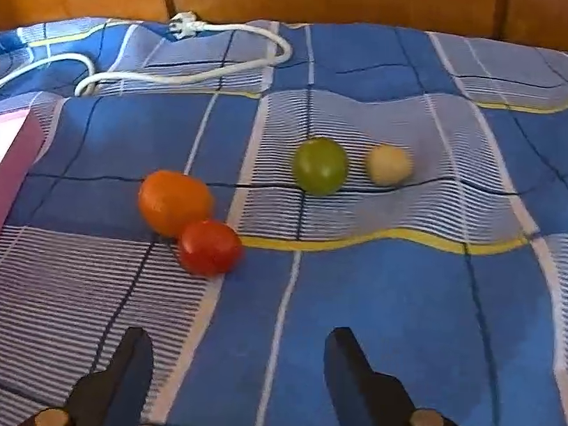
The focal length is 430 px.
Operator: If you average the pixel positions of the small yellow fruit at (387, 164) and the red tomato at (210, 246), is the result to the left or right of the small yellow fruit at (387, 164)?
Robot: left
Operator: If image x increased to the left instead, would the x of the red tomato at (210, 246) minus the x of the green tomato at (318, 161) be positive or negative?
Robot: positive
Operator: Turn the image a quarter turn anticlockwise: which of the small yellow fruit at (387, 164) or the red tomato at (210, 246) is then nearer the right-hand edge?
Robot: the red tomato
